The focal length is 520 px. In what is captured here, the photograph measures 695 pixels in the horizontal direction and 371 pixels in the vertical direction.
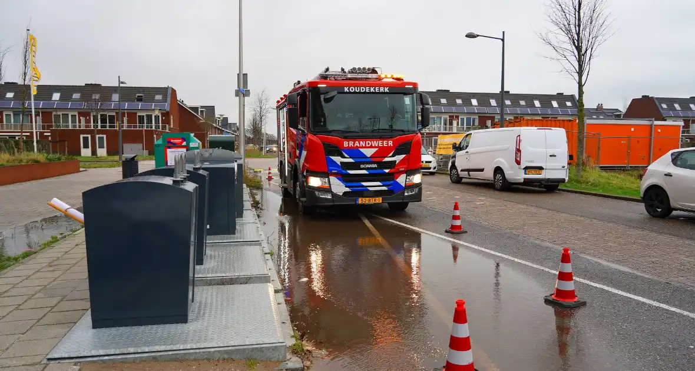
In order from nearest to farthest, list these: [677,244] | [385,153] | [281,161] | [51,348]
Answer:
[51,348] < [677,244] < [385,153] < [281,161]

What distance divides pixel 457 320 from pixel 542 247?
17.5 ft

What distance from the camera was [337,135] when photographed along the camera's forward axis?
415 inches

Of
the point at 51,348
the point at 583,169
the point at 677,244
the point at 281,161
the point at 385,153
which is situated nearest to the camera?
the point at 51,348

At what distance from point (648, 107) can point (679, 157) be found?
72.2m

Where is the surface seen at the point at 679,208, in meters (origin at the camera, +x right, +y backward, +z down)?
(6.88, -10.75, 0.48)

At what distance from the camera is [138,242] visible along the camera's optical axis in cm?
394

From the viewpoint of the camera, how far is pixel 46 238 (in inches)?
335

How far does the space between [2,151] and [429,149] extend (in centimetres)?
2243

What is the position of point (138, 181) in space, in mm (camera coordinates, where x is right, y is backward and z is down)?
(-1563, -3873, -33)

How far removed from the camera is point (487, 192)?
55.9 feet

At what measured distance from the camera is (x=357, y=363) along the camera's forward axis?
3.89 m

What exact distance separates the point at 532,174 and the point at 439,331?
13183 mm

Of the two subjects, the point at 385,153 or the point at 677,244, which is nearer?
the point at 677,244

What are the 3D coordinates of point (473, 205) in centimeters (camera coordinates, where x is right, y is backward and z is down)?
(331, -1360, 53)

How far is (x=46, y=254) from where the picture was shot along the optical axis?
714 centimetres

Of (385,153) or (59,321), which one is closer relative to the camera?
(59,321)

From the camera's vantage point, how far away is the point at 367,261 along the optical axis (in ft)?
23.8

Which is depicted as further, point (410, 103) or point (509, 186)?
point (509, 186)

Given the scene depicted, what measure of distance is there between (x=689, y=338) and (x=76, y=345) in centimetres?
487

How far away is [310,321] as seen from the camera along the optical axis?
4836mm

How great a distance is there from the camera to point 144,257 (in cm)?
396

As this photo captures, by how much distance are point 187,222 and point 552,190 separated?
15815 millimetres
